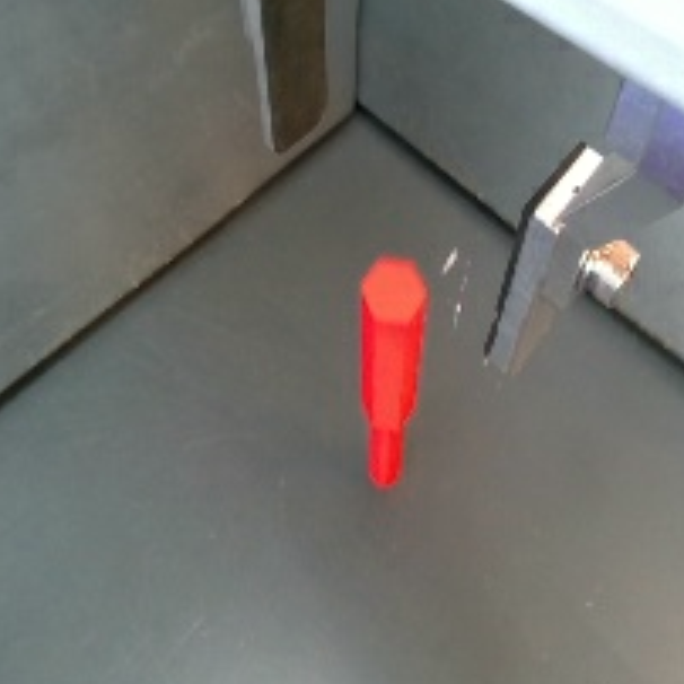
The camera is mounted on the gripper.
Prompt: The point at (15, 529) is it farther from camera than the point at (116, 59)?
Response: no

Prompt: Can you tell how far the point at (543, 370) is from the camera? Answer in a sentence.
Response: It's 28.2 centimeters away.

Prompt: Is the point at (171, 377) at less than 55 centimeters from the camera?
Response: yes

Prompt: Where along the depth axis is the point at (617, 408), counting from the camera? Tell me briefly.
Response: 27.0 centimeters, roughly.

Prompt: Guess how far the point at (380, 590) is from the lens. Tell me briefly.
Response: Close to 23.4 centimeters.

